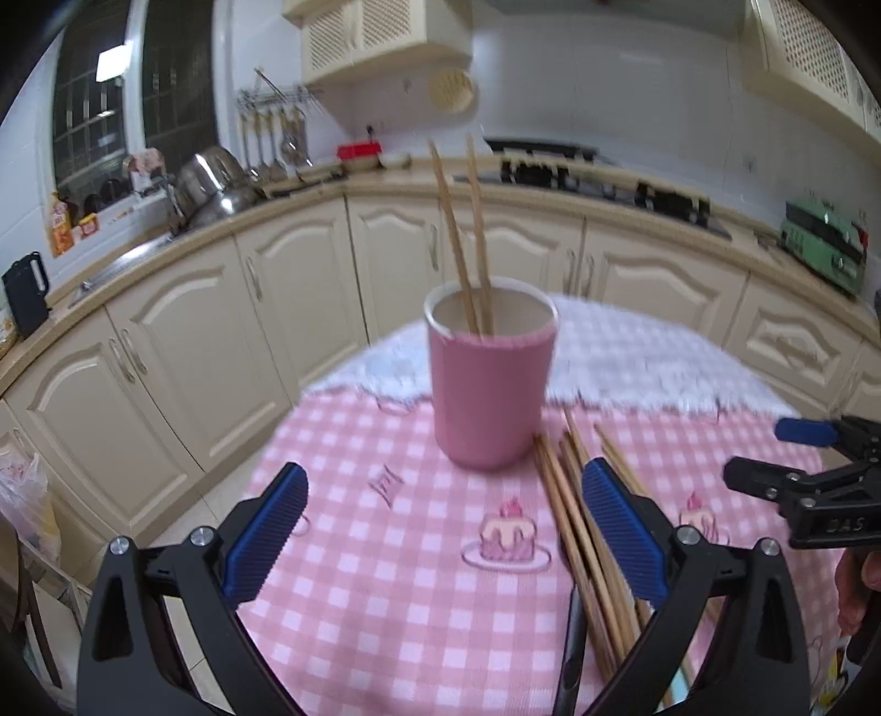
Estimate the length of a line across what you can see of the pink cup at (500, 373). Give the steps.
True size ≈ 7.0 cm
Edges: (432, 379), (549, 369)
Size in pixels = sqrt((549 - 432)^2 + (379 - 369)^2) = 117 px
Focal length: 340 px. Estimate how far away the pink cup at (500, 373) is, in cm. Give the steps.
Distance = focal length * true size / size in pixels = 340 * 7.0 / 117 = 20.3 cm
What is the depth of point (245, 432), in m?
1.023
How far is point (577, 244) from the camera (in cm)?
71.0
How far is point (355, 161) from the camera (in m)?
1.349
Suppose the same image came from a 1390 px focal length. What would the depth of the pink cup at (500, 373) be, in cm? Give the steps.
Distance = focal length * true size / size in pixels = 1390 * 7.0 / 117 = 83.2 cm
